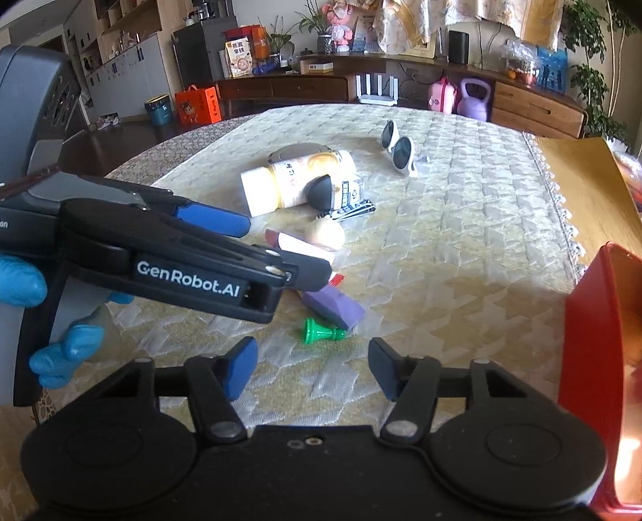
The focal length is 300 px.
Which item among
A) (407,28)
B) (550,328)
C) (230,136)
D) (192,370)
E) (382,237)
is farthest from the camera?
(407,28)

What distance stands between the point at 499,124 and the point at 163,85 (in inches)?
113.32

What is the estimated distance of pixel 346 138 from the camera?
40.4 cm

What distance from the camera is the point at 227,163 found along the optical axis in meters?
0.382

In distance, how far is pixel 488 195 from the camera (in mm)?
283

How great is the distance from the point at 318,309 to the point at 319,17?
2113mm

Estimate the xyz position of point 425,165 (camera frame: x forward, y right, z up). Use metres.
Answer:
(0.335, 0.135, 0.134)

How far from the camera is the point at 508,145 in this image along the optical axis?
1.260 ft

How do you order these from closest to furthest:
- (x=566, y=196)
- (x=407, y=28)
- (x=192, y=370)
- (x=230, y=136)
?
(x=192, y=370)
(x=566, y=196)
(x=230, y=136)
(x=407, y=28)

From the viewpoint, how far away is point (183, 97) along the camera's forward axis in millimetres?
2047

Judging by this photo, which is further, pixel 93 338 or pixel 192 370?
pixel 93 338

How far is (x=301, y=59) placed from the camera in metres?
1.542

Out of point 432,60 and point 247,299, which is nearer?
point 247,299

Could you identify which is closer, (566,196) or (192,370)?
(192,370)

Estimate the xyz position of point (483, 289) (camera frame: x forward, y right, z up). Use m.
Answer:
(0.198, 0.125, -0.012)

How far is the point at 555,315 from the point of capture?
173 mm

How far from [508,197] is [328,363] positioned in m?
0.275

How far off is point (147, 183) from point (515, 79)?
170.9 cm

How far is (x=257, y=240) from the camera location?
0.844 feet

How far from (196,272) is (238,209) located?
0.223m

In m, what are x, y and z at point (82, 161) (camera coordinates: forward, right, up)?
(2.236, -2.428, 1.170)

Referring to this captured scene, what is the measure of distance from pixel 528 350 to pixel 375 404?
0.367ft

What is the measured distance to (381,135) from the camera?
40.8 cm
